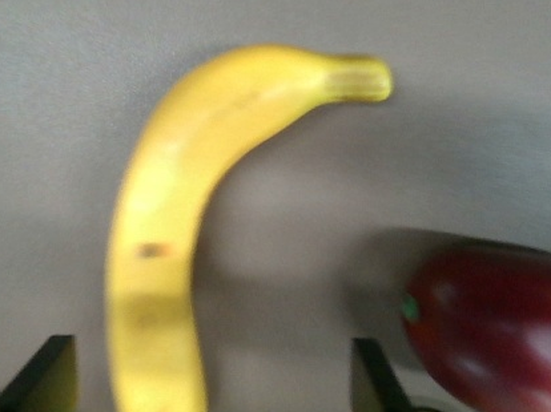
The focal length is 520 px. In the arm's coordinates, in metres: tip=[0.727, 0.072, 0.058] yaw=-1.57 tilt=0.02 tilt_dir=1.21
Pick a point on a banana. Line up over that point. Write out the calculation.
Banana: pixel (168, 287)
Going straight down, the gripper lands at: (225, 303)
Offset right in the image ≈ -0.018 m
Offset up in the image ≈ 0.019 m
Image right, in the arm's axes = (cos(yaw), sin(yaw)) = (cos(-1.57), sin(-1.57)) = (0.001, -1.000)
Image up, in the arm's axes = (-sin(yaw), cos(yaw)) = (1.000, 0.001)
Move = offset right × image right + offset up × image up = -0.018 × (0.001, -1.000) + 0.019 × (1.000, 0.001) = (0.019, 0.018) m
Target = tip + move = (0.727, 0.072) + (0.019, 0.018) = (0.746, 0.090) m
Length of the move = √(0.019² + 0.018²) = 0.026 m
Lined up to begin with (within 0.02 m)? 0.026 ≥ 0.02, so no
